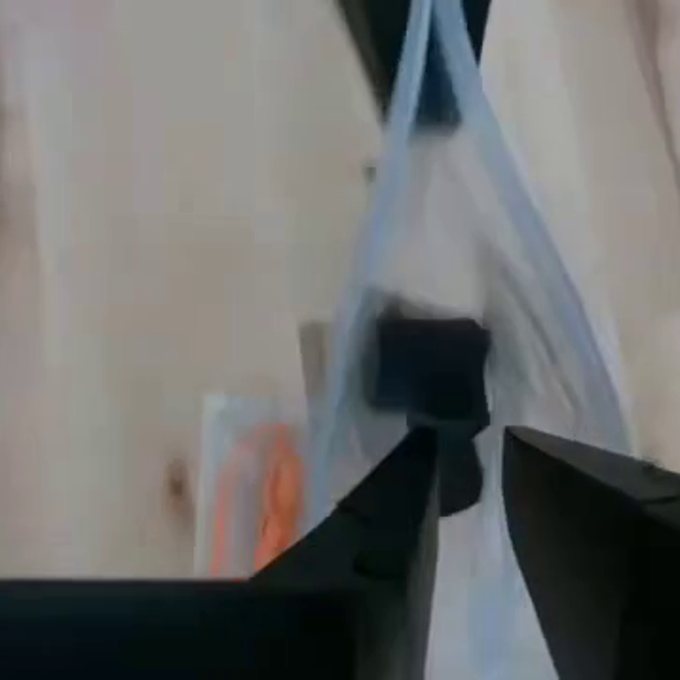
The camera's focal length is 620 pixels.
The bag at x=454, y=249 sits 6.0 inches from the gripper's fingertips.
